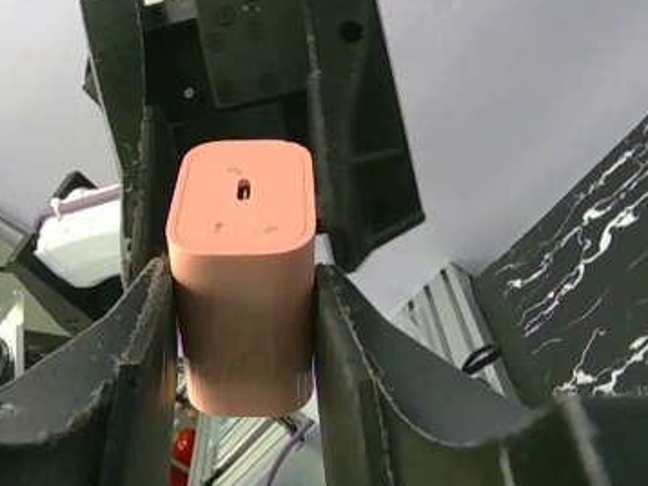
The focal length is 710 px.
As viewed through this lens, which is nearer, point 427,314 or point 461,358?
point 461,358

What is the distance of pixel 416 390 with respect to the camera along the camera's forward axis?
8.3 centimetres

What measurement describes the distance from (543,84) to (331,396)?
0.76 m

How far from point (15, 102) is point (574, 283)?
24.49 inches

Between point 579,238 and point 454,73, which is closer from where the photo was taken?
point 579,238

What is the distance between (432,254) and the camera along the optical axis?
892mm

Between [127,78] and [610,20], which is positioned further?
[610,20]

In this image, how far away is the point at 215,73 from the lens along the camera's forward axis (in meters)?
0.24

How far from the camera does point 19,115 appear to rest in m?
0.78

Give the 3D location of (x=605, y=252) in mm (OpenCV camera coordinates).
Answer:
(257, 8, 682)

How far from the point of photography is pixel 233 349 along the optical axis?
13.6 cm

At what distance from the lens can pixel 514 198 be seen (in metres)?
0.86

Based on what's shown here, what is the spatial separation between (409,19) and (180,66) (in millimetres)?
554

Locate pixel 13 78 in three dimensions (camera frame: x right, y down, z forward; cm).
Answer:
(-34.9, -18.4, 75.9)

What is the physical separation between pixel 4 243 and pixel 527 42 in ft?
2.14

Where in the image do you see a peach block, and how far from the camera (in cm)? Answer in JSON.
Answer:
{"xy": [247, 289], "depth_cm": 12.7}

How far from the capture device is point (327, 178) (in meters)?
0.18

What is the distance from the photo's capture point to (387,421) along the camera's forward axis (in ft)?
0.23
